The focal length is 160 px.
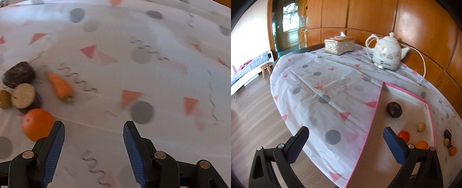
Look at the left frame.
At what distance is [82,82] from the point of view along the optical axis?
7.93 inches

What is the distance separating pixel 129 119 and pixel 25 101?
0.404ft

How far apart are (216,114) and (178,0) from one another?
9.14 inches

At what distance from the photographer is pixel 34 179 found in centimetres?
6.0

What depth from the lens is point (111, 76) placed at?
207mm

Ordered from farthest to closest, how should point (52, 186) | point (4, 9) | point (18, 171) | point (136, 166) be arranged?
1. point (4, 9)
2. point (52, 186)
3. point (136, 166)
4. point (18, 171)

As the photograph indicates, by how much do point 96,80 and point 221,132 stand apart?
7.44 inches

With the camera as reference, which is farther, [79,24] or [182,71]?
[79,24]

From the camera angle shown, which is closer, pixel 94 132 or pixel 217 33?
pixel 94 132

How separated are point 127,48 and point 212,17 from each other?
21.7 cm

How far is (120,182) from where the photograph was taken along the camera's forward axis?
0.152 meters

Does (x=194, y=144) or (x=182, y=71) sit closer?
(x=194, y=144)

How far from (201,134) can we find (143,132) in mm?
78

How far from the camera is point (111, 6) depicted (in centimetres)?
23.7

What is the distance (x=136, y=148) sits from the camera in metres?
0.087

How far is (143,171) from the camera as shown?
0.238ft

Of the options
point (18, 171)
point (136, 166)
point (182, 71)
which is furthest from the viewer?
point (182, 71)

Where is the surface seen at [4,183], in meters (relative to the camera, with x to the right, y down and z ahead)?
(-0.055, 0.049, 0.057)

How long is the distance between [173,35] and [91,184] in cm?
22.4

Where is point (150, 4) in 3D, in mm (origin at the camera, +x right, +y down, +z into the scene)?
(62, -144, 226)

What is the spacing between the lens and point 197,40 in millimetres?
223

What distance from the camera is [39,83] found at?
198 mm

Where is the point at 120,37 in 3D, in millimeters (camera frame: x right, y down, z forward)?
(9, -88, 236)
